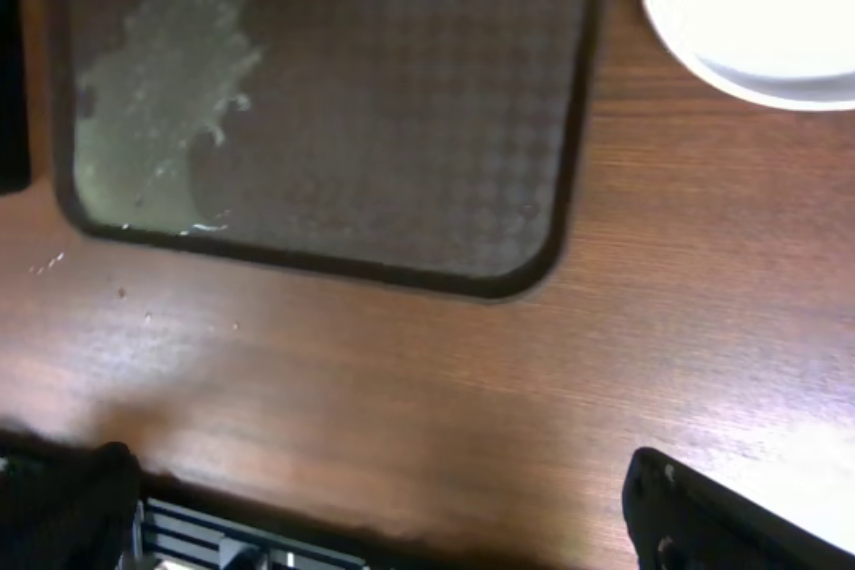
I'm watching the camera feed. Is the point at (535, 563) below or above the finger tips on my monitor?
Below
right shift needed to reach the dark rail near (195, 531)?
No
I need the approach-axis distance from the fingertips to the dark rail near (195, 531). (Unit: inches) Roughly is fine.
10 inches
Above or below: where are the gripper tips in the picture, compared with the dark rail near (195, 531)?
Above
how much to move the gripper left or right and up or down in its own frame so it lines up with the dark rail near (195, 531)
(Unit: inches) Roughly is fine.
Left by 6 inches / down by 12 inches
